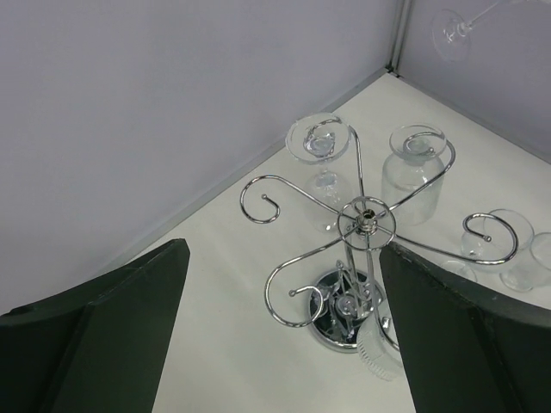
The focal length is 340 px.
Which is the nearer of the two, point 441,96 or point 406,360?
point 406,360

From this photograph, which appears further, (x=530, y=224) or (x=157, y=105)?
(x=530, y=224)

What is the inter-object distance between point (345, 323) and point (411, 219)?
0.251 metres

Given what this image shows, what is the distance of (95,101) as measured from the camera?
48.1cm

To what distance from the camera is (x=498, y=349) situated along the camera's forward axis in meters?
0.067

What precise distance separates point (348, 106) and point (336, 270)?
1.453ft

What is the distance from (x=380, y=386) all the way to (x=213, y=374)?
0.897 feet

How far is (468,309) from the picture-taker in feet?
0.256

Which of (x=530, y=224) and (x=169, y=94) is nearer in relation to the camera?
(x=169, y=94)

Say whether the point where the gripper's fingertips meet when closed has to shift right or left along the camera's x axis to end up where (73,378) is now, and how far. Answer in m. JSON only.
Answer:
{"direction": "left", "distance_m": 0.045}

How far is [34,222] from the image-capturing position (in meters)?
0.534

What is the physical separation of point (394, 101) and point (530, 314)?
33.73 inches

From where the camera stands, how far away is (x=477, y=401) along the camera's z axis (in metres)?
0.076

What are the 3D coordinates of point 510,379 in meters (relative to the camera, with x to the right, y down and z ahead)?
(0.044, 0.033, 0.064)

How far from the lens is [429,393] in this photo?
9.9cm

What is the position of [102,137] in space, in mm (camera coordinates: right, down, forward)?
(-278, -109, 522)

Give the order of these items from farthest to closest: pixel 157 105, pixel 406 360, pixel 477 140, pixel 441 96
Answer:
pixel 441 96 → pixel 477 140 → pixel 157 105 → pixel 406 360

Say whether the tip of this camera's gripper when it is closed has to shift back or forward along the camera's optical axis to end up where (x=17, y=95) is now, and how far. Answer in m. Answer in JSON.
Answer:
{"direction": "forward", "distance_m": 0.265}

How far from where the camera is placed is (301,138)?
36.4 centimetres

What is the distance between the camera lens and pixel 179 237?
0.707m

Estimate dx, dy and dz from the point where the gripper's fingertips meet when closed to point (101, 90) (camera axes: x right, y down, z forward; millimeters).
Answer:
(-257, -186, 328)

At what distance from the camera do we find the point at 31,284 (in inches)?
23.87

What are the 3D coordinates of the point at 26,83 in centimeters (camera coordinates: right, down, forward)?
(-31.5, -15.4, 41.3)

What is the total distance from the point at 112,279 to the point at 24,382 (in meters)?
0.039

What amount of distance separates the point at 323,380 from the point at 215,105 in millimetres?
519

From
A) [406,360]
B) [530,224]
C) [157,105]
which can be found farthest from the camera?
[530,224]

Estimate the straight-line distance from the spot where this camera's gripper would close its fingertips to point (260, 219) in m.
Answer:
0.562
